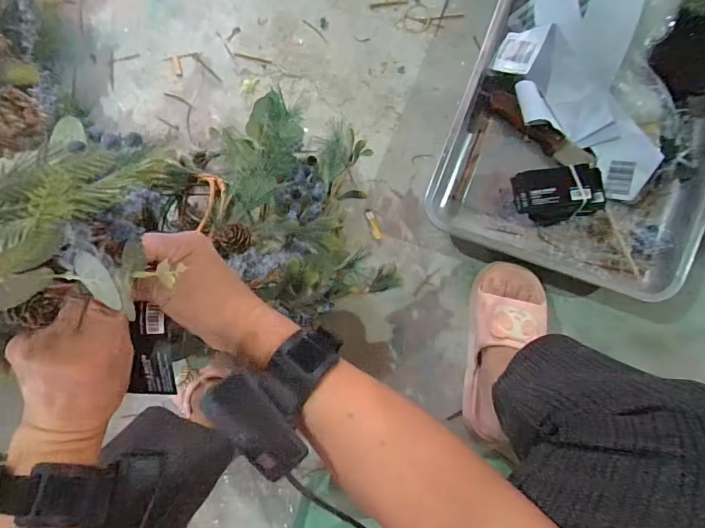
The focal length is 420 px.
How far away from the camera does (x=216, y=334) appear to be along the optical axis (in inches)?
11.79

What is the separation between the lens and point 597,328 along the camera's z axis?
62.2cm

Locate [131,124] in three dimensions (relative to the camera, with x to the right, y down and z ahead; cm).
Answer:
(-38.8, -24.4, 74.4)

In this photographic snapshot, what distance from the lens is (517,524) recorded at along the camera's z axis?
22.3 centimetres

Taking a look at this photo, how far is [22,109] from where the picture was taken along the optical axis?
23.2 cm

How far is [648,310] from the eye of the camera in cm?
76.8

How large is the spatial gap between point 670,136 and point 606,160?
9.4 centimetres

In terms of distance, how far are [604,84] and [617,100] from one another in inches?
1.13

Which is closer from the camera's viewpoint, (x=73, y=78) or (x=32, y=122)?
(x=32, y=122)

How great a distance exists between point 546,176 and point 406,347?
314 millimetres

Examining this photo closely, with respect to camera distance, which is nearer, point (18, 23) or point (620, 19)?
point (620, 19)

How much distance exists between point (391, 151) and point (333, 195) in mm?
173

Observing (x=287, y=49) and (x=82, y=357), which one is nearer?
(x=82, y=357)

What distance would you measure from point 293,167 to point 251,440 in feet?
1.11

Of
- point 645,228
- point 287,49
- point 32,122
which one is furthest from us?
point 287,49

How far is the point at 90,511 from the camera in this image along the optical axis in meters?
0.28

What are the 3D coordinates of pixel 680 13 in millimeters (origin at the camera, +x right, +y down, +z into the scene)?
(440, -337, 569)

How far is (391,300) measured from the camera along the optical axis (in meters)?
0.66

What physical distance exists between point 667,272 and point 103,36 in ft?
3.26

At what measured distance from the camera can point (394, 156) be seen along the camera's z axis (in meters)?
0.66

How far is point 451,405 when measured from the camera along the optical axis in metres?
0.65

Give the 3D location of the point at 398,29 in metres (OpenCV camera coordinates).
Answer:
(0.073, -0.371, 0.670)

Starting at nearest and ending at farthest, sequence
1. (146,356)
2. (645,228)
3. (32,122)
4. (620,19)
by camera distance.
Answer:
(32,122) → (146,356) → (620,19) → (645,228)
